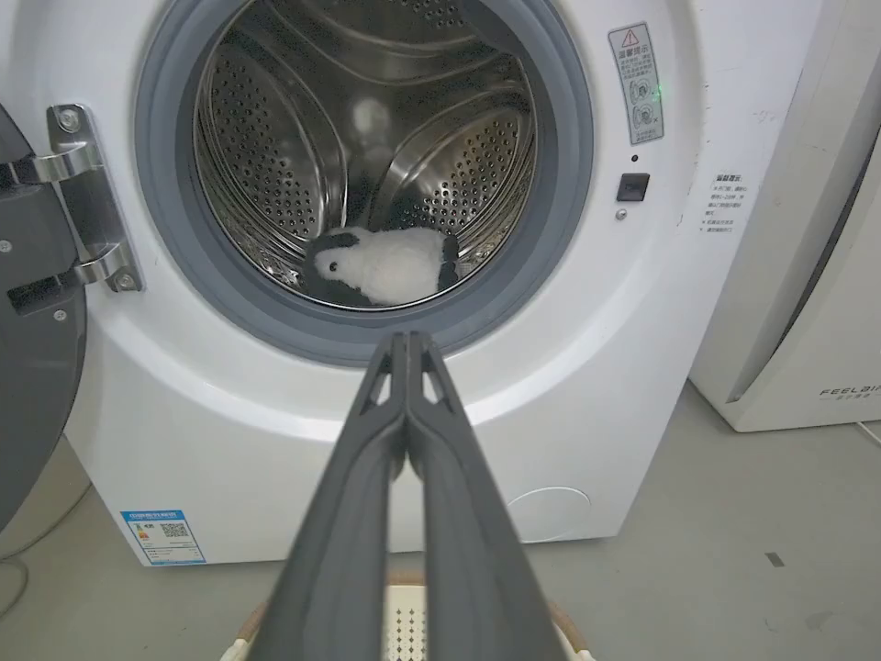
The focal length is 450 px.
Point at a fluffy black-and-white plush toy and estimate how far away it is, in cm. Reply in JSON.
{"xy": [388, 267], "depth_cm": 59.4}
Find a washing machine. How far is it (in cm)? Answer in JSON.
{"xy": [107, 152], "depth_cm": 31.4}
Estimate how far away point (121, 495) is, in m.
0.47
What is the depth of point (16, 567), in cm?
57.2
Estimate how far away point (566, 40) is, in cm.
29.5
